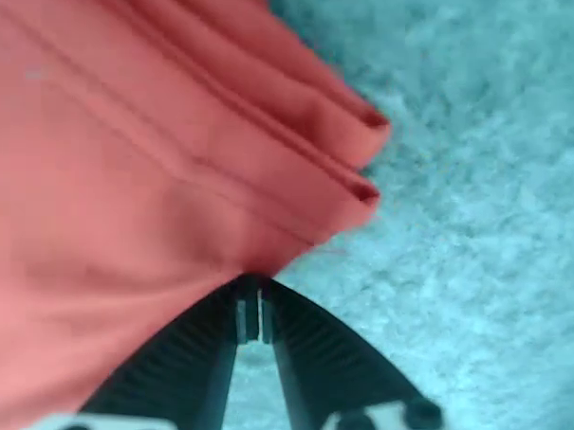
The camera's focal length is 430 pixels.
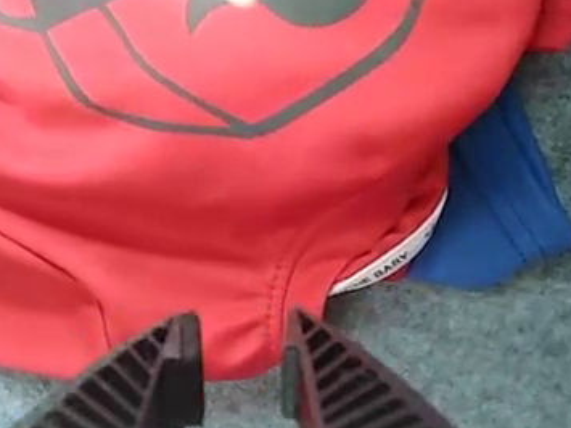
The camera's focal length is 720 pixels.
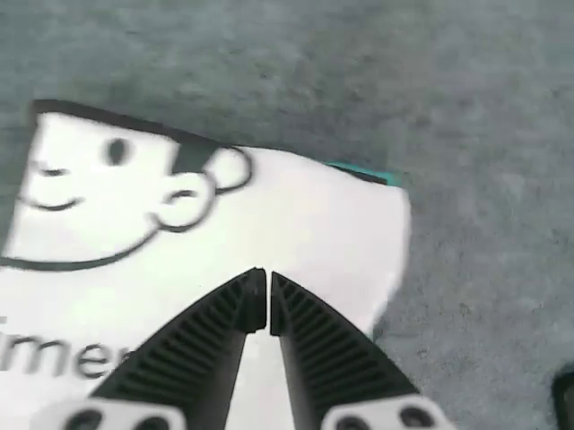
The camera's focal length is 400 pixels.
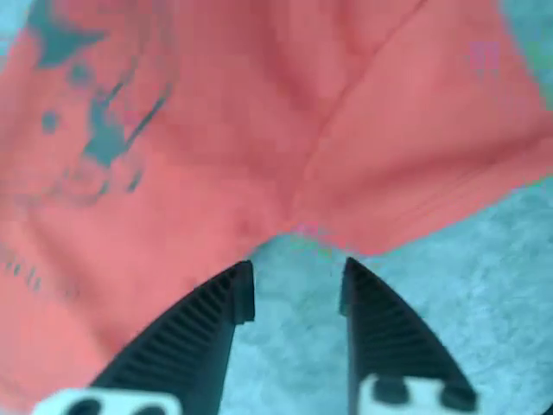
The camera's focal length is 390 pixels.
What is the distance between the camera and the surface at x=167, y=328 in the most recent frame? 0.098m
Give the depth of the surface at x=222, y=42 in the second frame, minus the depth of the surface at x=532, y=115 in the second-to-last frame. -0.053m
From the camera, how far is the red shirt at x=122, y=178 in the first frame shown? 0.103m
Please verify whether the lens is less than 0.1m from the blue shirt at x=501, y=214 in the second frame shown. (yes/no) no
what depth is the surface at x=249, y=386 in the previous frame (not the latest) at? 0.159m
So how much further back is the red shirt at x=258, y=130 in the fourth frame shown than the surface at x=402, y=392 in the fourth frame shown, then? 0.114m
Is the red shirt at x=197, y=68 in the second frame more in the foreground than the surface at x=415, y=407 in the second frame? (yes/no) no
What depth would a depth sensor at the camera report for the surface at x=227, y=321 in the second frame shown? 0.232m
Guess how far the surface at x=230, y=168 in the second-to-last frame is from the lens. 0.160m
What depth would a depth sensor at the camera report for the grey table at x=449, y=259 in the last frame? 0.202m
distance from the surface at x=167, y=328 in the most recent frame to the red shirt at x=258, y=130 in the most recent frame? 0.113m
